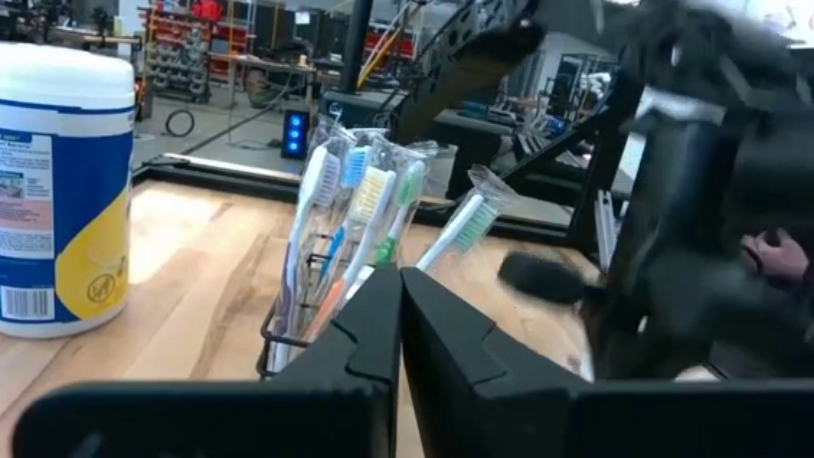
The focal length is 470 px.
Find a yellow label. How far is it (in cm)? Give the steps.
Pixel: (91, 262)
Endpoints: (61, 254), (127, 254)
Size in the image = 127 - 61 = 66 px
Physical size ~ 5.0 cm
Distance from the camera = focal length * physical size / size in the image = 470 * 5.0 / 66 = 35.6 cm
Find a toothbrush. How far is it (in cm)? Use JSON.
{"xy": [376, 186], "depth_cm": 24.3}
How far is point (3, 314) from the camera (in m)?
0.343
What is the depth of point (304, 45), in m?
4.357
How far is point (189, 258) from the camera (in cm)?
52.3
